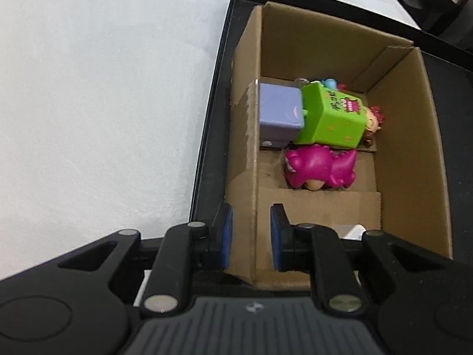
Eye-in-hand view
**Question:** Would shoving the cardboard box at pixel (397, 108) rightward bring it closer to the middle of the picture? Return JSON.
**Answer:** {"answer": "no"}

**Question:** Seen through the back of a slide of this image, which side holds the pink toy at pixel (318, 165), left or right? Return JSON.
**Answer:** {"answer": "left"}

